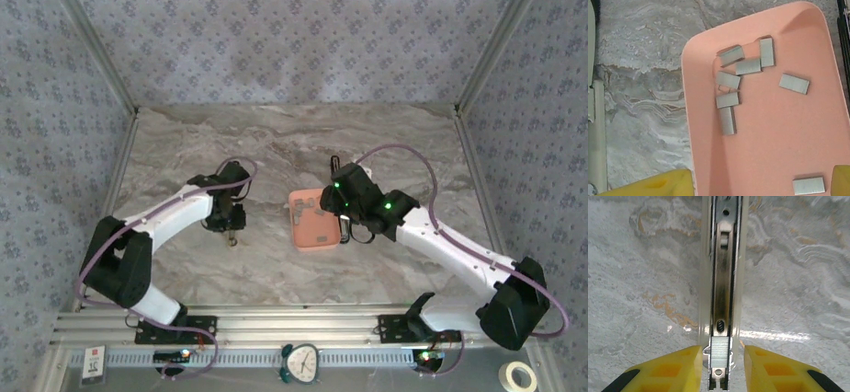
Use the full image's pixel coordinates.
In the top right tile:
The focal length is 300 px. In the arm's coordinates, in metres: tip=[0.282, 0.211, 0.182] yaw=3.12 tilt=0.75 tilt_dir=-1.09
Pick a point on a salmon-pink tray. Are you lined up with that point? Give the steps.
Salmon-pink tray: pixel (766, 138)
Where the gripper would land if it went straight down: (845, 149)
Offset right in the image ≈ -0.068 m
Offset up in the image ≈ 0.009 m
Image right, in the arm's axes = (cos(yaw), sin(yaw)) = (cos(3.12), sin(3.12)) = (-1.000, 0.022)
Image up, in the arm's axes = (-sin(yaw), cos(yaw)) = (-0.022, -1.000)
Move = offset right × image right + offset up × image up = -0.068 × (-1.000, 0.022) + 0.009 × (-0.022, -1.000) = (0.068, -0.010) m
Target = tip + move = (0.282, 0.211) + (0.068, -0.010) = (0.350, 0.201) m
Length of the move = √(0.068² + (-0.010)²) = 0.069 m
Lined up (within 0.02 m)? 0.069 ≥ 0.02, so no
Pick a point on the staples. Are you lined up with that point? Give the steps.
Staples: pixel (748, 66)
Where the gripper would land if it went straight down: (845, 149)
Offset right in the image ≈ -0.081 m
Offset up in the image ≈ 0.075 m
Image right, in the arm's axes = (cos(yaw), sin(yaw)) = (cos(3.12), sin(3.12)) = (-1.000, 0.022)
Image up, in the arm's axes = (-sin(yaw), cos(yaw)) = (-0.022, -1.000)
Move = offset right × image right + offset up × image up = -0.081 × (-1.000, 0.022) + 0.075 × (-0.022, -1.000) = (0.079, -0.077) m
Target = tip + move = (0.282, 0.211) + (0.079, -0.077) = (0.361, 0.134) m
Length of the move = √(0.079² + (-0.077)²) = 0.110 m
Lined up (within 0.02 m)? 0.110 ≥ 0.02, so no
